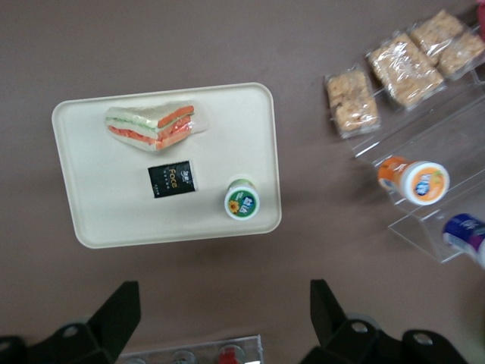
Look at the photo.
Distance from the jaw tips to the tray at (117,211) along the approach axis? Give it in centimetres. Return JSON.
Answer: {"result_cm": 37.5}
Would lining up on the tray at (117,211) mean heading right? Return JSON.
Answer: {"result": false}
